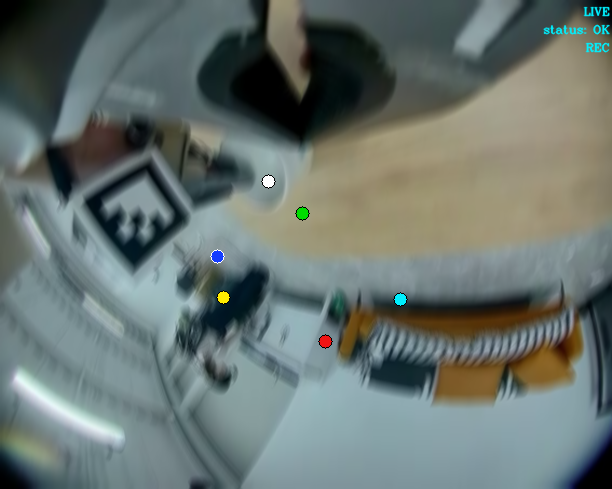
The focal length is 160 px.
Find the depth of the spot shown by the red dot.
The spot shown by the red dot appears at a camera distance of 1.50m.

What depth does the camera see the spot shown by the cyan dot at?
Measured from the camera, the spot shown by the cyan dot is 1.16m away.

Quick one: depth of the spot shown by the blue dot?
The spot shown by the blue dot appears at a camera distance of 2.32m.

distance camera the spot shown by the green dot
The scene depth at the spot shown by the green dot is 0.30m.

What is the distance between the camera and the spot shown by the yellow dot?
The spot shown by the yellow dot has a depth from the camera of 1.59m.

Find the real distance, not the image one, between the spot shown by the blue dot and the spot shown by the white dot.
The spot shown by the blue dot and the spot shown by the white dot sit about 2.52m from each other.

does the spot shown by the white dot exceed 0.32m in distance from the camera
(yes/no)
No.

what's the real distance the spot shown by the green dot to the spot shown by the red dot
The segment joining the spot shown by the green dot and the spot shown by the red dot has a length of 1.59m.

